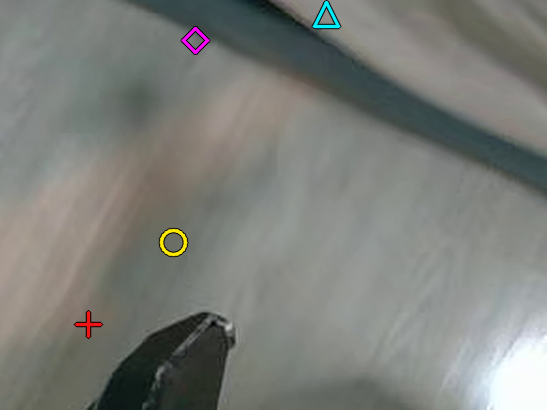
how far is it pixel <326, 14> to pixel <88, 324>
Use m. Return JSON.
{"value_m": 0.39}
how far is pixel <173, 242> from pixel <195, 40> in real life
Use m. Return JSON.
{"value_m": 0.18}
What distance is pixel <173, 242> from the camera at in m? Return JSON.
{"value_m": 0.68}
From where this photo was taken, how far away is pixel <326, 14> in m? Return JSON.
{"value_m": 0.40}
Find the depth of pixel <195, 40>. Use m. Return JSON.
{"value_m": 0.71}
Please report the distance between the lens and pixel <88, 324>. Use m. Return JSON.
{"value_m": 0.68}
